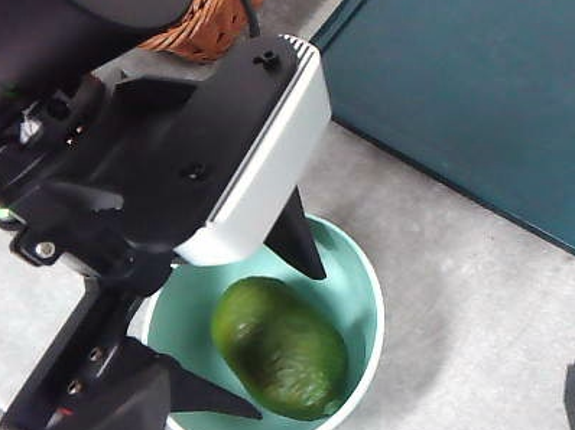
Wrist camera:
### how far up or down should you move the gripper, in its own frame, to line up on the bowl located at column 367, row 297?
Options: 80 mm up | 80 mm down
80 mm down

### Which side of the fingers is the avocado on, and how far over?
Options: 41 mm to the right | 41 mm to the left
41 mm to the left

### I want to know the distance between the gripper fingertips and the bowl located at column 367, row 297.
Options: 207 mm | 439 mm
207 mm

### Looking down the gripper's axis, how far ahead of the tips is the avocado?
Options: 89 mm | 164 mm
164 mm

